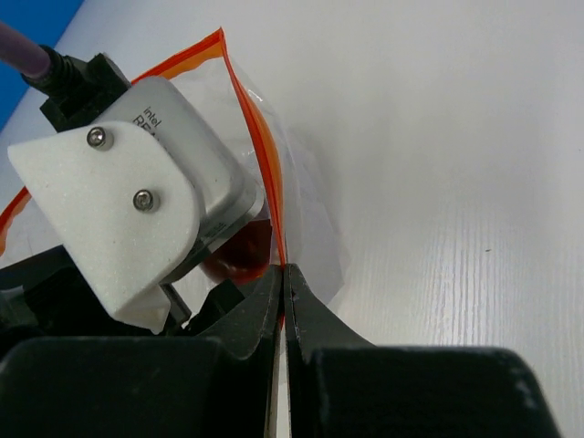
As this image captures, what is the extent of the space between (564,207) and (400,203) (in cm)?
12.1

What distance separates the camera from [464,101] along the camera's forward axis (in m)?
0.291

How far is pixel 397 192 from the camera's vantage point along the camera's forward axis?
0.300 metres

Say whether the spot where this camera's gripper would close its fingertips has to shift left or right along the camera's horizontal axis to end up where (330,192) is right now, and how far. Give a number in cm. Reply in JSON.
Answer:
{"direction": "right", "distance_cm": 3.8}

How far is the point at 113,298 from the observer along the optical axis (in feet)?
0.384

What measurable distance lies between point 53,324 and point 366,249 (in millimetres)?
229

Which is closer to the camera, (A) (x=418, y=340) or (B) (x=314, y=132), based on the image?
(A) (x=418, y=340)

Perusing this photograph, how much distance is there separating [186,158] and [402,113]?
229mm

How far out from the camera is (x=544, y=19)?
0.281 m

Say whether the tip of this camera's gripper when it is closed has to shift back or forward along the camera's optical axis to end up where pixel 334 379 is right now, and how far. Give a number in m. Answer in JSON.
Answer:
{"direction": "back", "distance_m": 0.117}

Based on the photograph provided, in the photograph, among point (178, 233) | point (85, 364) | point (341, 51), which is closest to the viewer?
point (85, 364)

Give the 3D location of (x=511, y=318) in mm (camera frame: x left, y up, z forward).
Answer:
(-170, -75, 273)

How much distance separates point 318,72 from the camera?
0.324 metres

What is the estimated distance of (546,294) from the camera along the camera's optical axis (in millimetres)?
268

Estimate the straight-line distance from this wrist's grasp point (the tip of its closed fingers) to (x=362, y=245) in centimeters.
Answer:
16.8

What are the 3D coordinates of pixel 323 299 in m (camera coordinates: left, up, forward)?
(-0.027, -0.067, 0.310)

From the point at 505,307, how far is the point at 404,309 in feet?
0.247

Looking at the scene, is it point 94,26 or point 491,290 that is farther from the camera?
point 94,26

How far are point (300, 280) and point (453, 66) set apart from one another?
265mm

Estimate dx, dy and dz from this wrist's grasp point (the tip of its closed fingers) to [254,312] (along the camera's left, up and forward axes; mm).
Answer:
(6, -3, -57)

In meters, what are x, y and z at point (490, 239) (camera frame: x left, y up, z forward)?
(-0.157, -0.014, 0.280)

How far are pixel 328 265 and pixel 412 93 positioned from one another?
0.537 feet

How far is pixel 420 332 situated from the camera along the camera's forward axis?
0.948 feet

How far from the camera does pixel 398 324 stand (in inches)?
11.56

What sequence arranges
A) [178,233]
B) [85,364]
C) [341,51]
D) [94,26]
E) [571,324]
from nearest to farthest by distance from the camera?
[85,364] < [178,233] < [571,324] < [341,51] < [94,26]

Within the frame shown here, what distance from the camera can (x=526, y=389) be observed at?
32 mm

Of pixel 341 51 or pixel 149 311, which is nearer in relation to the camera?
pixel 149 311
